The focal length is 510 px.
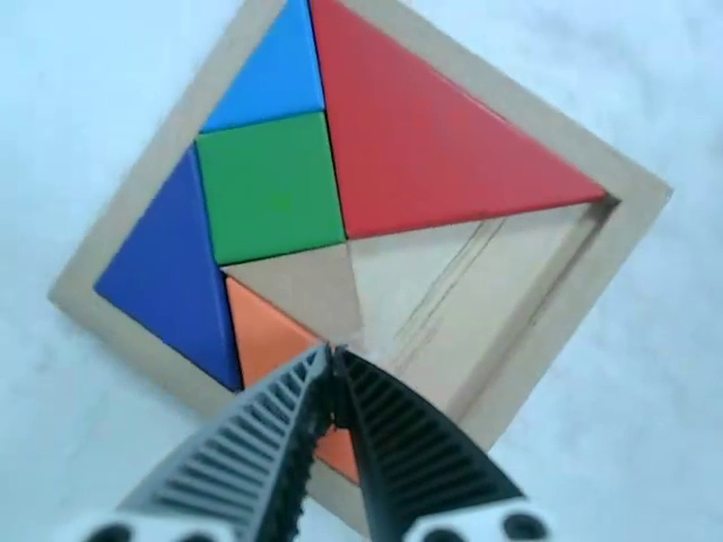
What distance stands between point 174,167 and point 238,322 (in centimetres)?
4.5

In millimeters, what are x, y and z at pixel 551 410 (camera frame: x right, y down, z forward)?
(52, 37, 139)

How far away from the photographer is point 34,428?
0.147 meters

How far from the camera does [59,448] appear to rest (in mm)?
147

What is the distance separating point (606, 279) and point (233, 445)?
104mm

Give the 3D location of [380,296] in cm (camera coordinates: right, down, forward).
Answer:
(0.5, 0.6, 14.1)

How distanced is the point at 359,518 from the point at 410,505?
6.6 centimetres

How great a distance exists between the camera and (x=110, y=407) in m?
0.146

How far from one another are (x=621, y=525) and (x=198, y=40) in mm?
179

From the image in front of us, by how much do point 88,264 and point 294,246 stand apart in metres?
0.057

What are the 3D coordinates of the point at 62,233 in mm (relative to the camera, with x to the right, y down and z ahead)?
(-86, -12, 148)

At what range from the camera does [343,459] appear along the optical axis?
0.454 ft

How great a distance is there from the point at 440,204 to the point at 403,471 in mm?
71

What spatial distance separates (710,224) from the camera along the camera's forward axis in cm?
13.8

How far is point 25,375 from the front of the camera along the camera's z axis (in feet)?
0.485

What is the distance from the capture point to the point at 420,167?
5.28 inches

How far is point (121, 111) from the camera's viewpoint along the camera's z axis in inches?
5.81

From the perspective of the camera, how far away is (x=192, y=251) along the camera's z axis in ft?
0.446
